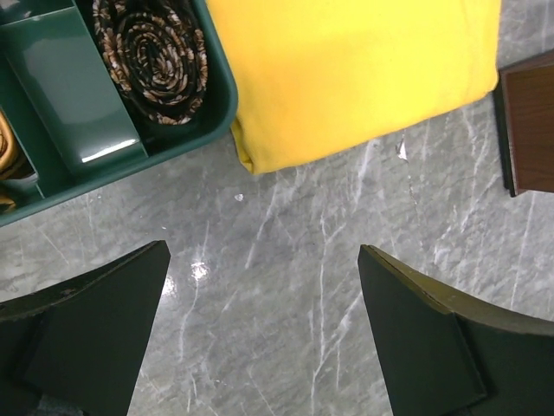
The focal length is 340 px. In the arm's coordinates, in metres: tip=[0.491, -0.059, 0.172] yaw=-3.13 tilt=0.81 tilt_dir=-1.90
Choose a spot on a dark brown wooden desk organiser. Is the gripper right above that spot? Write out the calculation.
Dark brown wooden desk organiser: pixel (524, 93)
Spot straight below the gripper: (211, 208)
Gap right in the image ≈ 0.312 m
Gap up in the image ≈ 0.114 m
Image right, in the arm's axes = (cos(yaw), sin(yaw)) = (cos(-3.13), sin(-3.13)) = (-1.000, -0.012)
Image up, in the arm's axes = (-sin(yaw), cos(yaw)) = (0.012, -1.000)
Move = gap right · image right + gap up · image up = 0.312 · (-1.000, -0.012) + 0.114 · (0.012, -1.000) = (-0.311, -0.118) m
Goal = tip + move = (0.491, -0.059) + (-0.311, -0.118) = (0.180, -0.177) m
Distance to move = √((-0.311)² + (-0.118)²) = 0.333 m
Lined up (within 0.02 m)? 0.333 ≥ 0.02, so no
